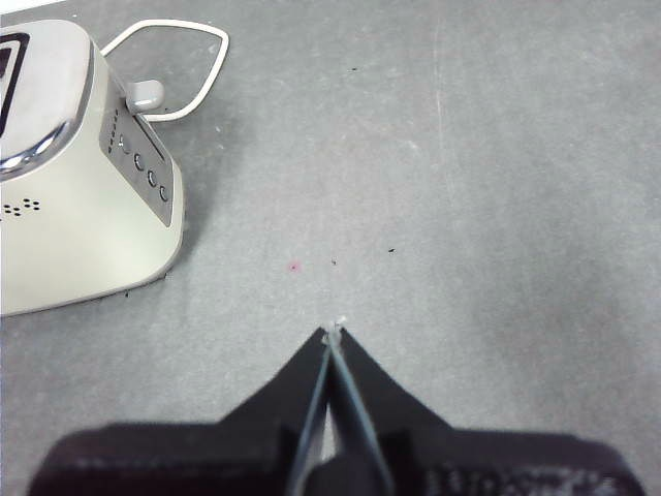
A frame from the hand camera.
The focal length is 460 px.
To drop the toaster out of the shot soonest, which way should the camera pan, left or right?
Right
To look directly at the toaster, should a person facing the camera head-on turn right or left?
Right
